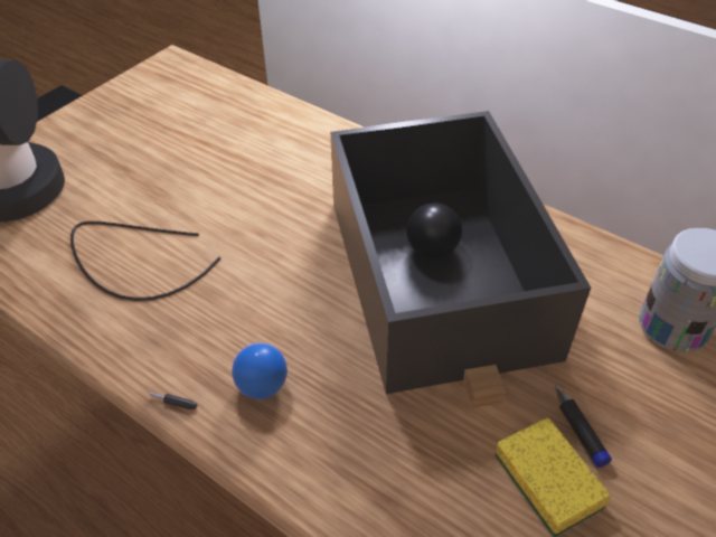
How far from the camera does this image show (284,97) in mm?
1121

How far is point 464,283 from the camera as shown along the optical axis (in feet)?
2.776

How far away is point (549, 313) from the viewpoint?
0.701 meters

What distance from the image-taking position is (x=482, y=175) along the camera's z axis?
3.016 feet

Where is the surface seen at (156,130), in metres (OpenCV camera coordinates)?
(-0.301, -0.206, 1.065)

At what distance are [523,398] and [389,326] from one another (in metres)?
0.181

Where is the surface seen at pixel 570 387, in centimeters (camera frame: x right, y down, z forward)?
(22.2, 12.5, 74.9)

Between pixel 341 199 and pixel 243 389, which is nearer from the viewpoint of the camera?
pixel 243 389

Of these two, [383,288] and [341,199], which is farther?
[341,199]

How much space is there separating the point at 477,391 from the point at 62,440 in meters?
1.124

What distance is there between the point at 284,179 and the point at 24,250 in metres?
0.344

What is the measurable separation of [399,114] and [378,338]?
0.702 m

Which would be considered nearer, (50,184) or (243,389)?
(243,389)

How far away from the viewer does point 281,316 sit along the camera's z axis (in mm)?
818

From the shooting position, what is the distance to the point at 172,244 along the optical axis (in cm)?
89.9

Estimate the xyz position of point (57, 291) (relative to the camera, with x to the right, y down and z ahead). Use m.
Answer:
(-0.356, 0.027, 0.847)

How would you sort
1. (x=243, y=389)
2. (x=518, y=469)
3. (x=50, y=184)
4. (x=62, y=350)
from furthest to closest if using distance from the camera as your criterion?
(x=50, y=184) → (x=62, y=350) → (x=243, y=389) → (x=518, y=469)

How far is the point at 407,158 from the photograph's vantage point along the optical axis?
0.902m

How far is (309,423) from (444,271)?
0.844 feet

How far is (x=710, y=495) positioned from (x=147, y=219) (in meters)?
0.714

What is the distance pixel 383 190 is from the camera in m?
0.933

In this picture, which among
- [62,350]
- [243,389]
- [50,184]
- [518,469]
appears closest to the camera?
[518,469]

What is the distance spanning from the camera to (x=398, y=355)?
27.52 inches
